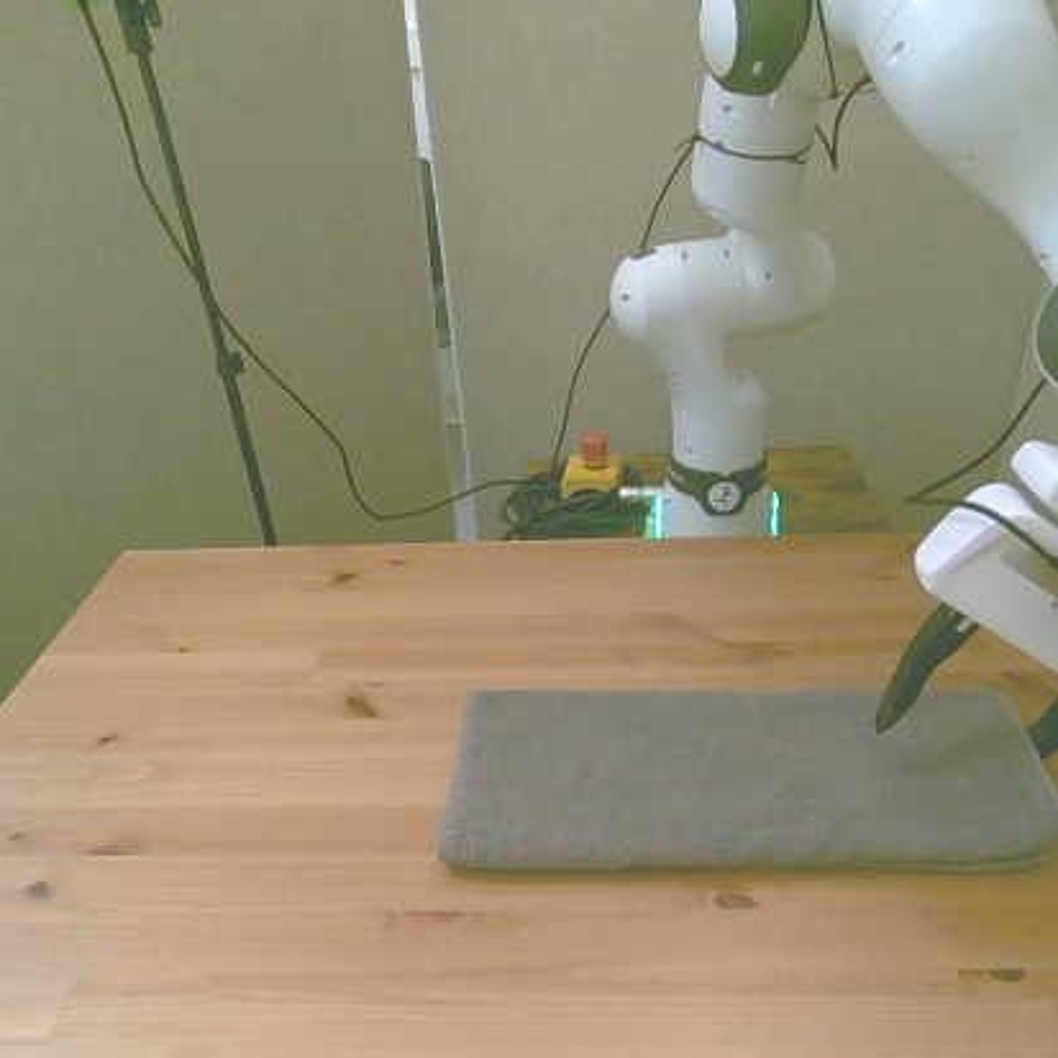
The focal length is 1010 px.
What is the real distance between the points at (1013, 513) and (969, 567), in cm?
4.1
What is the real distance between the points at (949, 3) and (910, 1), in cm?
2.7
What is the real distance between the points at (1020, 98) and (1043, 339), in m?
0.174
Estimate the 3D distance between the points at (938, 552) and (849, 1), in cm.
40.7
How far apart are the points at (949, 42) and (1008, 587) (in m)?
0.348
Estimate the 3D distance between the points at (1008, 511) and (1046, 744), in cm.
17.6
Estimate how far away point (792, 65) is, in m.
0.773
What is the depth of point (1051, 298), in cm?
59.6
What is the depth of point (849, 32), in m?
0.726
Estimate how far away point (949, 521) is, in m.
0.604
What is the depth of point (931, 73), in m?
0.647
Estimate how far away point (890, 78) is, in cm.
67.6
